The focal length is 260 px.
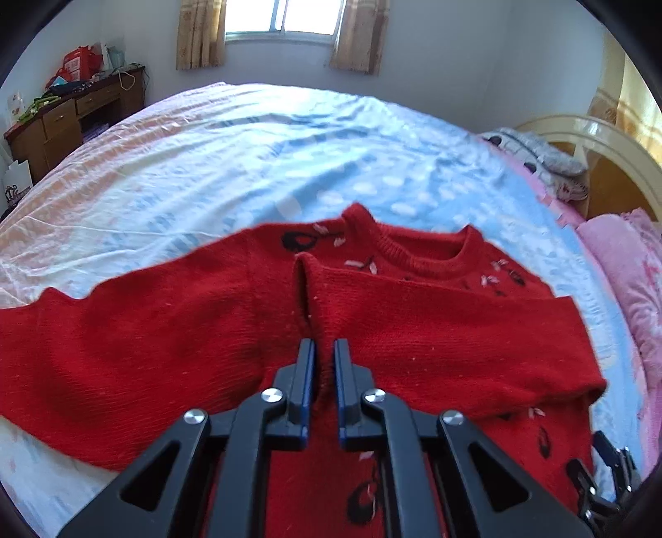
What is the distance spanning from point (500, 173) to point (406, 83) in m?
1.405

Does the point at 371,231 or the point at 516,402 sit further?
the point at 371,231

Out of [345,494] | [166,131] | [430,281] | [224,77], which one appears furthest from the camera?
[224,77]

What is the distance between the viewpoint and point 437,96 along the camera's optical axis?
138.2 cm

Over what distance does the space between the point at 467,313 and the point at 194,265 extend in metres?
0.213

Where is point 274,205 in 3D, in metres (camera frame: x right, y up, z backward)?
(-0.047, 0.074, -0.234)

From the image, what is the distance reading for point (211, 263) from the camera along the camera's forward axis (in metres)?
0.180

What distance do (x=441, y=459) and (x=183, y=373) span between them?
135 millimetres

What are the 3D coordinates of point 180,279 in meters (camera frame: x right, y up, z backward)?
(-0.107, 0.002, -0.169)

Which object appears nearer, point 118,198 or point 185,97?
point 118,198

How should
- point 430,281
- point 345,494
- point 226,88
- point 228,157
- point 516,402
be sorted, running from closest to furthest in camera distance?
point 345,494
point 516,402
point 430,281
point 228,157
point 226,88

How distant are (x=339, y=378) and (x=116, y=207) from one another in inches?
11.95

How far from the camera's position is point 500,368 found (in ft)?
0.485

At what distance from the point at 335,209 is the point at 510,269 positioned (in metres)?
0.213

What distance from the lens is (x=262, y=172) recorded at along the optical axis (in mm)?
280

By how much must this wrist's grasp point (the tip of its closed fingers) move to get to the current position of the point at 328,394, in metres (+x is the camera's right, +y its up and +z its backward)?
(0.003, -0.016, 0.024)

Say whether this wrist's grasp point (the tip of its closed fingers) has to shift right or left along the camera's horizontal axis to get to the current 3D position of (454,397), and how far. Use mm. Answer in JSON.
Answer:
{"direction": "right", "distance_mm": 81}

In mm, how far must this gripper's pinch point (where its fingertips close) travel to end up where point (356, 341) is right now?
19

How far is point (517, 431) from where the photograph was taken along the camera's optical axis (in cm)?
12.1

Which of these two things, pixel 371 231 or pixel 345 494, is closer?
pixel 345 494

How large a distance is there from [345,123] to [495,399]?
571 millimetres

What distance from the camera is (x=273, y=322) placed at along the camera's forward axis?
156 millimetres

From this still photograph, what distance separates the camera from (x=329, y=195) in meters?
0.272

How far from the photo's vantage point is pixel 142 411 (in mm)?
103

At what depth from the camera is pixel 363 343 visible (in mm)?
136

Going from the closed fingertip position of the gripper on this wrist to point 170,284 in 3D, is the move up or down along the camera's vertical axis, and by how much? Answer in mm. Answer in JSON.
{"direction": "up", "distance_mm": 33}

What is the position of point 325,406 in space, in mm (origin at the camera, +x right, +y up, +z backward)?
(1, -59, -111)
